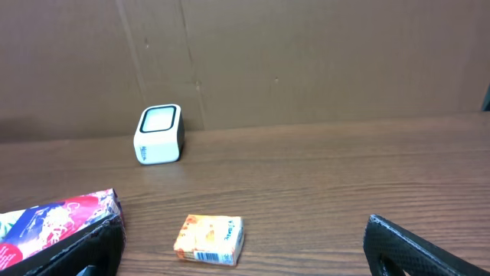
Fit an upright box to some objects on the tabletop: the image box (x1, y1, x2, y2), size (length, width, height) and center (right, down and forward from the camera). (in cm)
- small orange box: [174, 215, 243, 265], [7.5, 4.9, 2.9], [-4.0, 12.6, 30.2] cm

